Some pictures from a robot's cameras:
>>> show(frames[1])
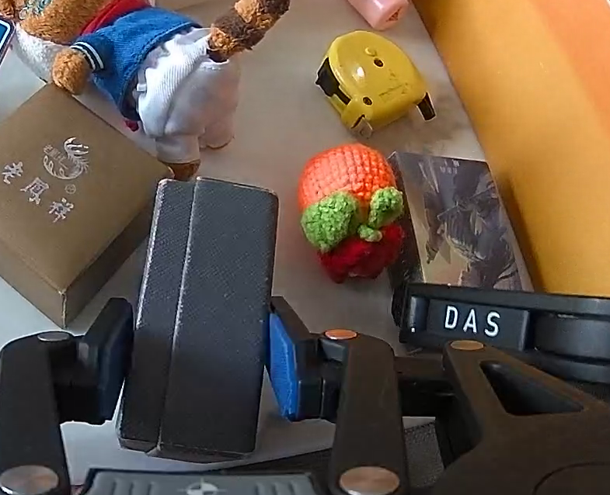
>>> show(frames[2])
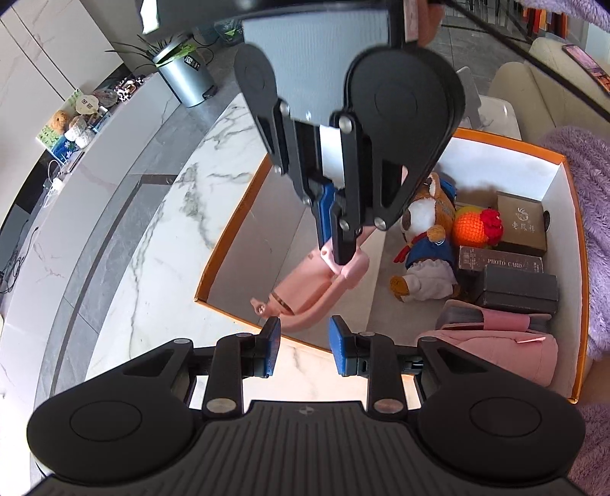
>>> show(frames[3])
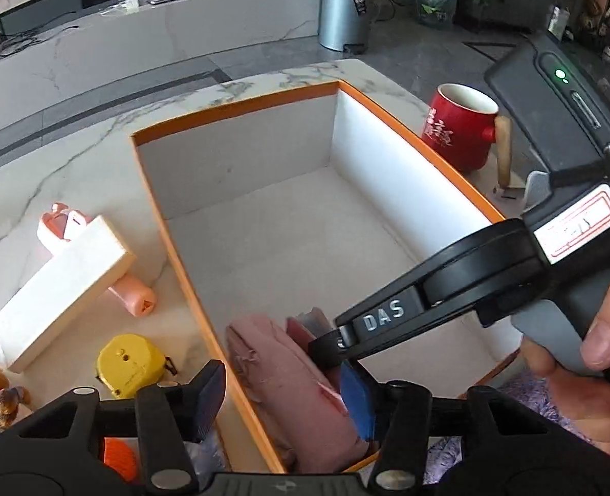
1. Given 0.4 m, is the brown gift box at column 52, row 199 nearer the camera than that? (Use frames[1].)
yes
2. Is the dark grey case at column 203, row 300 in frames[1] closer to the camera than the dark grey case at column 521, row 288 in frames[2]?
yes
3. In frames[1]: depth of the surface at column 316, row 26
0.31 m
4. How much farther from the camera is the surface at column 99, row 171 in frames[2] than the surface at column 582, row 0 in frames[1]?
0.99 m
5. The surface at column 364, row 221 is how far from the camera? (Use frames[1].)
0.22 m
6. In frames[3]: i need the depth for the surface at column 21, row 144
1.19 m
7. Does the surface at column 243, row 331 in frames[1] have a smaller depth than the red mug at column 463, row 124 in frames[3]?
yes
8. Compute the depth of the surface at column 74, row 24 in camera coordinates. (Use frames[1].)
0.20 m
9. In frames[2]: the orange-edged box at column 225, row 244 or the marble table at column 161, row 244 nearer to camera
the orange-edged box
